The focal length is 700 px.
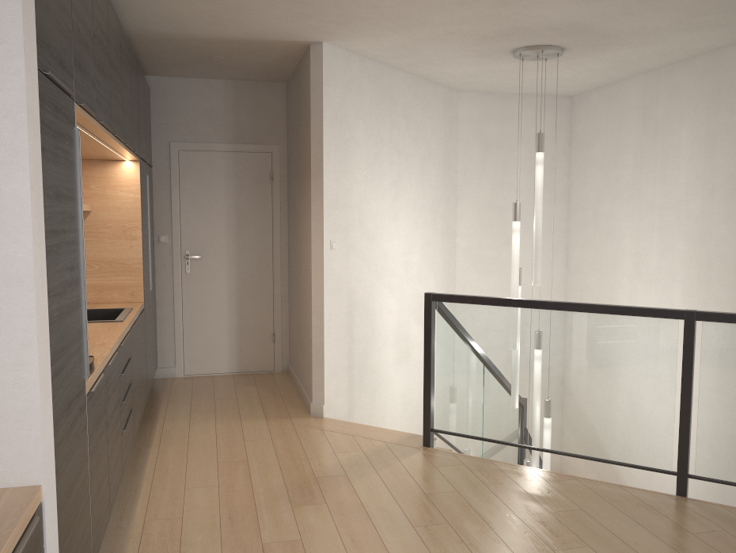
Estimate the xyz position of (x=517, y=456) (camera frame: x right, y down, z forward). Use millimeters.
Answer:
(1288, 1555, 6018)

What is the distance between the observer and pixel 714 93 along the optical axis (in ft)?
16.8

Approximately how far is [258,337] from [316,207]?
1996 mm

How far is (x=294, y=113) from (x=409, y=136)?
100 cm

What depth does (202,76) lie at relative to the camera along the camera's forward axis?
6.23 meters

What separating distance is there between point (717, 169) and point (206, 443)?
4109mm

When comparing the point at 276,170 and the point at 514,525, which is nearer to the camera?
the point at 514,525

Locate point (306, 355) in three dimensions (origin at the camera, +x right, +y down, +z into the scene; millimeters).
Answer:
(-480, 618, 5504)

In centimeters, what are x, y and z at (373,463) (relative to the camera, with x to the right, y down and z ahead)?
(4, 113, 422)

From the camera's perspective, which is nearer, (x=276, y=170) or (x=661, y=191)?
(x=661, y=191)

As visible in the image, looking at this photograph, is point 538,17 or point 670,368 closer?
point 670,368

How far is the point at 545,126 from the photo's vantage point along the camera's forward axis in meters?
7.10

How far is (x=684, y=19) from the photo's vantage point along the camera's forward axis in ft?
14.2

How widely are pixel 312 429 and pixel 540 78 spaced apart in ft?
12.0

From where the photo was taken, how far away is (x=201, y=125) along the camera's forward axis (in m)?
6.36

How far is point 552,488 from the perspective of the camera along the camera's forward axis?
3.83m

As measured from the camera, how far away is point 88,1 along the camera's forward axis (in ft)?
9.62

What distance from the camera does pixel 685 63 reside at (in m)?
5.43

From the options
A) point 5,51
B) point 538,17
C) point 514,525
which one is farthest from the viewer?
point 538,17

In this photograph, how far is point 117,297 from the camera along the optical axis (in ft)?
16.9

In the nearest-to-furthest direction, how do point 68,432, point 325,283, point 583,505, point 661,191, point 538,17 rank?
point 68,432, point 583,505, point 538,17, point 325,283, point 661,191

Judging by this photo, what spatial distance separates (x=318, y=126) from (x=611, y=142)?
2.96 m

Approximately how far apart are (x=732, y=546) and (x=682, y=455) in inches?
24.1
